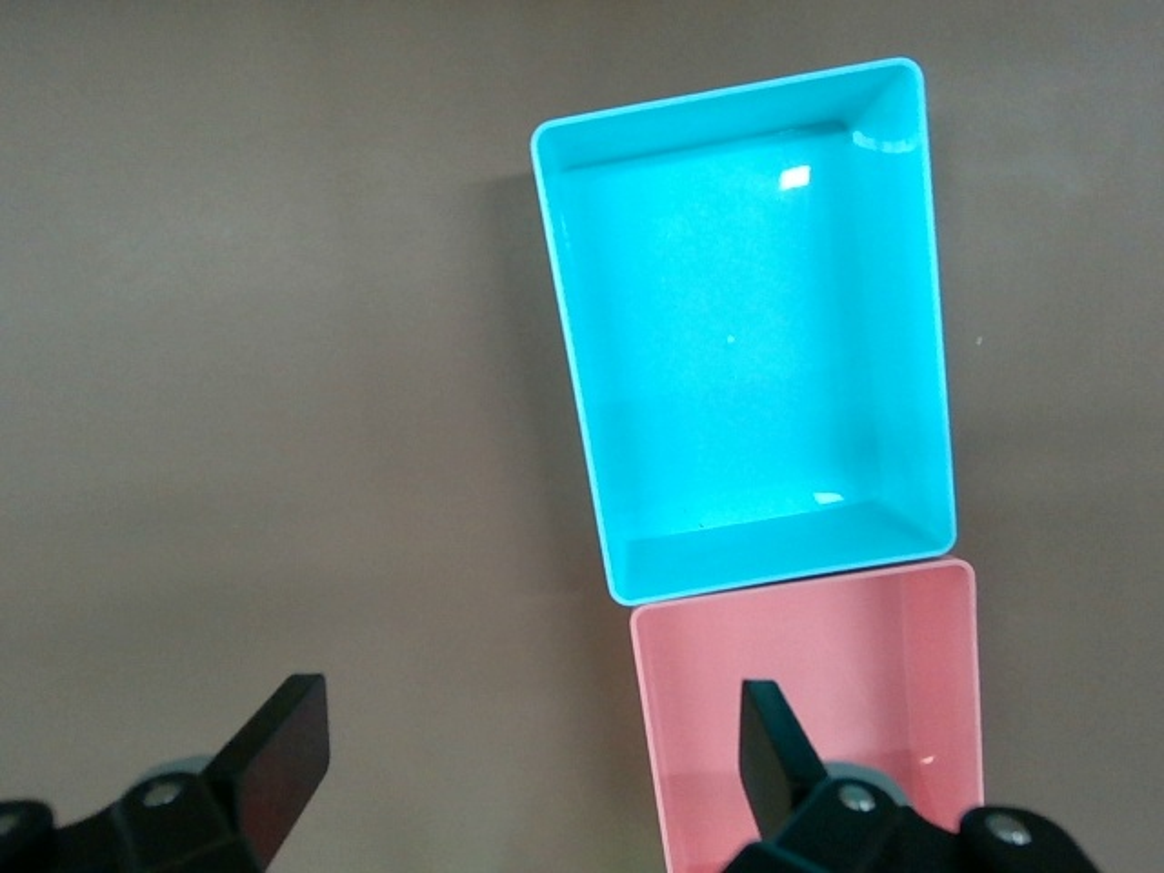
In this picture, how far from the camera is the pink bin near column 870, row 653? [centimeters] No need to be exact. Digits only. 60
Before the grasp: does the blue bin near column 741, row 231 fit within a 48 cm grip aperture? Yes
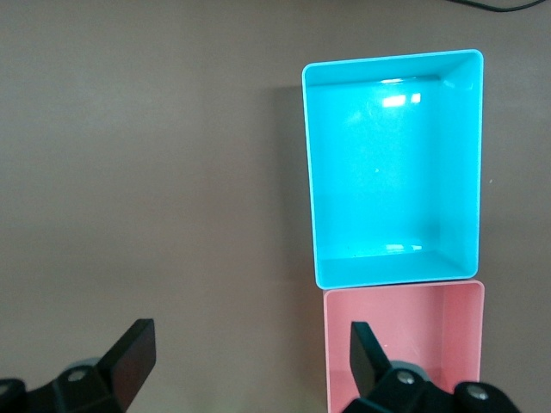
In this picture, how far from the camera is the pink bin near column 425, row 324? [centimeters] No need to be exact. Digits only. 61
